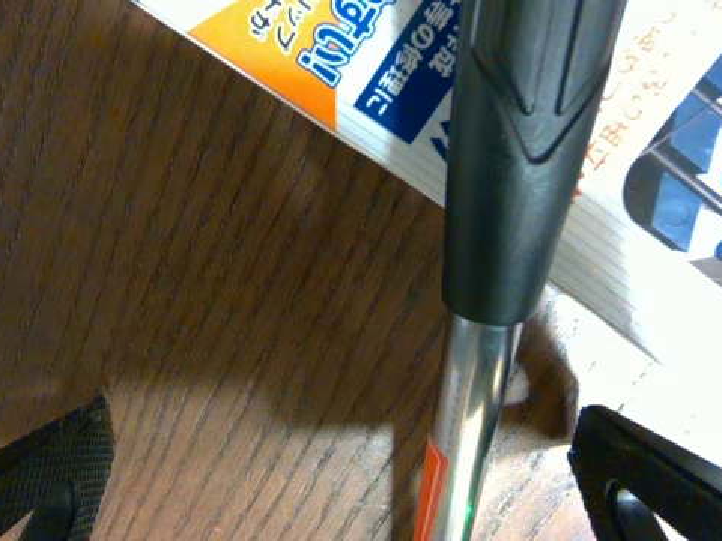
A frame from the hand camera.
fingertip offset to the screwdriver (inches; use signs: + is right and up and forward): (1, 3, -1)
